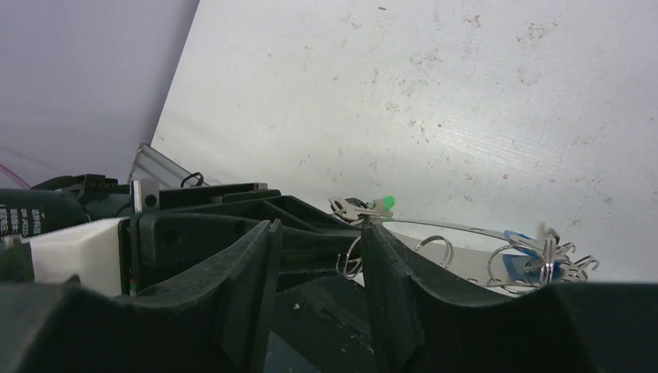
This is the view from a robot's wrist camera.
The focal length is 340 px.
3D distance between the surface at <566, 185> and the surface at <60, 86> (cm) ... 72
the surface at <249, 82> depth (from camera) (cm) ... 56
the surface at <415, 64> z-depth (cm) ... 42
the surface at <138, 186> ↔ the surface at <267, 67> distance (cm) ... 43
distance between the surface at <275, 52> and the surface at <249, 82> (cm) ... 7
lens-to-surface at <566, 185> distance (cm) ... 33
